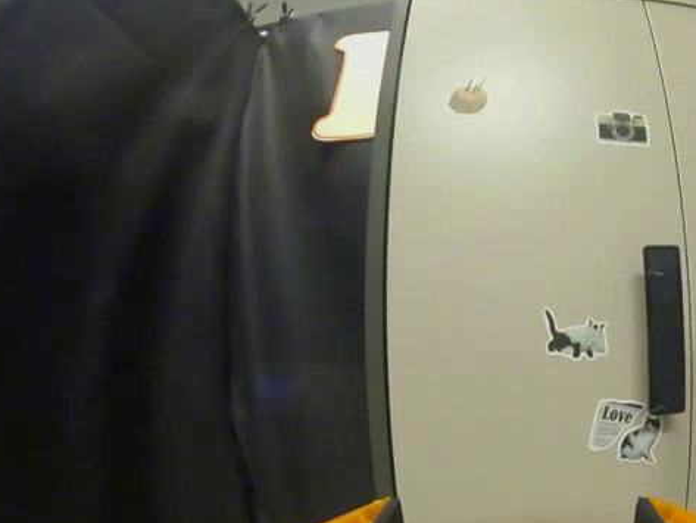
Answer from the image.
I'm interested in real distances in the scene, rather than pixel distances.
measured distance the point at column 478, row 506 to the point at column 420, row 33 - 48.6 cm
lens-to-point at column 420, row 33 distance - 41.1 cm
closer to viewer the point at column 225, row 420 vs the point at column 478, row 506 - The point at column 478, row 506
